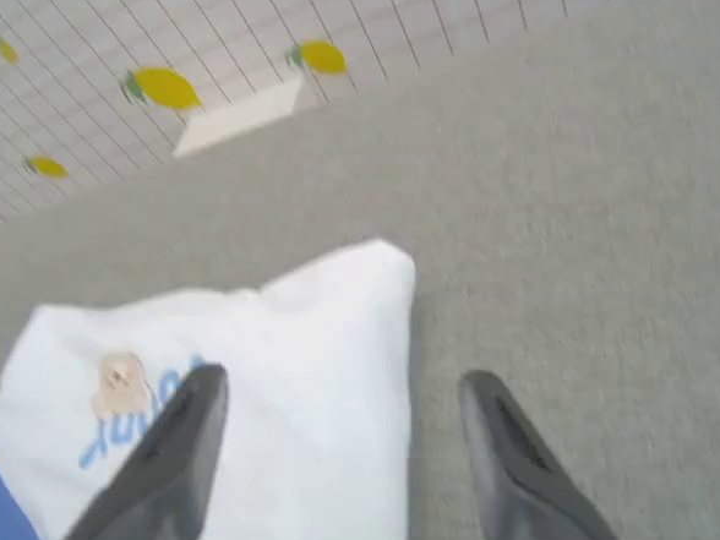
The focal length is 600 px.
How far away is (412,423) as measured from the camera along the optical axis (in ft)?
0.603

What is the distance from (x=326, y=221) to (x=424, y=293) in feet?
0.246

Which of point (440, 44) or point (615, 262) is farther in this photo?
point (440, 44)

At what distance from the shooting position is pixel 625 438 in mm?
154

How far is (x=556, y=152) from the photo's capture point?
23.9 centimetres

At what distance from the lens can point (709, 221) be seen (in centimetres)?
18.8

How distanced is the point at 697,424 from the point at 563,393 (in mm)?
33

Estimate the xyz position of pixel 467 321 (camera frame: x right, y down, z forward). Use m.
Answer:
(0.036, 0.017, 0.201)

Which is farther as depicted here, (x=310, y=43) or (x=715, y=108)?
(x=310, y=43)

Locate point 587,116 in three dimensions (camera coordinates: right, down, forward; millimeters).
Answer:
(89, -59, 247)

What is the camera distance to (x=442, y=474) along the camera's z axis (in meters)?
0.169

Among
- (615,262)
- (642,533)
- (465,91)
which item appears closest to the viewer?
(642,533)

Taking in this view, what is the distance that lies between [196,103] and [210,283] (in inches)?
30.58

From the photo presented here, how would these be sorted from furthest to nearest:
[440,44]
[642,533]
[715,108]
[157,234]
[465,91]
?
[440,44]
[157,234]
[465,91]
[715,108]
[642,533]

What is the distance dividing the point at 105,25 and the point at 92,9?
0.027 metres

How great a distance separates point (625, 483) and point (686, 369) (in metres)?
0.035

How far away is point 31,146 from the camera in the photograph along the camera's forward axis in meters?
1.105

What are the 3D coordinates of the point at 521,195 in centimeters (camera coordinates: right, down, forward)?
(6.0, -2.7, 23.1)

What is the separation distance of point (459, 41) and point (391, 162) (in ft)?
2.052

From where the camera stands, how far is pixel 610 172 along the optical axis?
8.66 inches

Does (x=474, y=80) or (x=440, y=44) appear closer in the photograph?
(x=474, y=80)

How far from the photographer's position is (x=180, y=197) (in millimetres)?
360

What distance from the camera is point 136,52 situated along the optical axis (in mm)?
924
